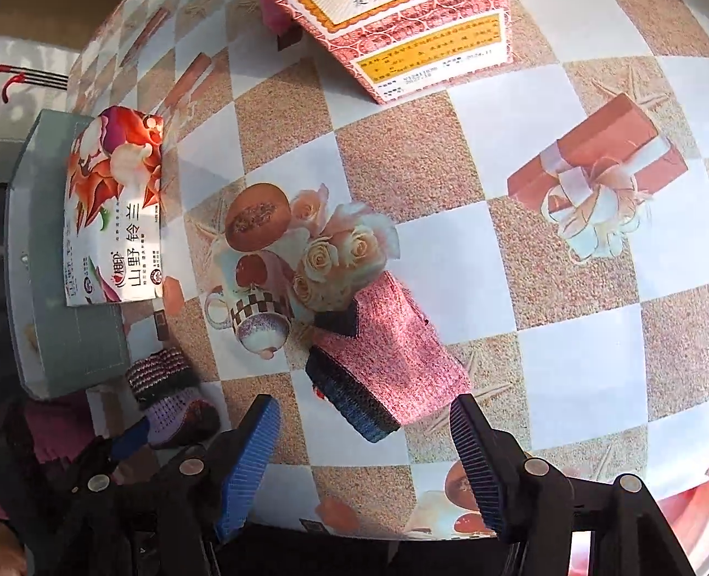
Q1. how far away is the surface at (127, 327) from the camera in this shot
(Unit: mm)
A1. Somewhere near 285 millimeters.

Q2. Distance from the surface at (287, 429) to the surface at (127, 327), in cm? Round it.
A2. 21 centimeters

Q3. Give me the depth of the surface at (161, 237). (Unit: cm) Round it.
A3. The camera is 25 centimeters from the surface at (161, 237).

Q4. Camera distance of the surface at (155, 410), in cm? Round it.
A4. Roughly 23 centimeters.

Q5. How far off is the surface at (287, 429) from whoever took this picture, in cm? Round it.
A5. Looks like 20 centimeters.

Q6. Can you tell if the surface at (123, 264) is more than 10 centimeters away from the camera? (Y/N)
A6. Y

